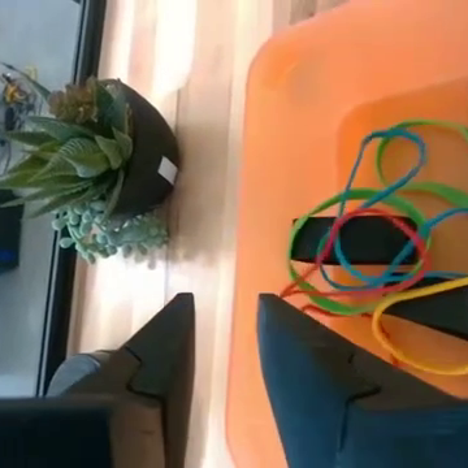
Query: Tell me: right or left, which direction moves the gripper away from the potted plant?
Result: right
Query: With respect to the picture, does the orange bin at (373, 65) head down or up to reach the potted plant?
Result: down
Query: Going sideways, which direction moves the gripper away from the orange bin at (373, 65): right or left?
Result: left
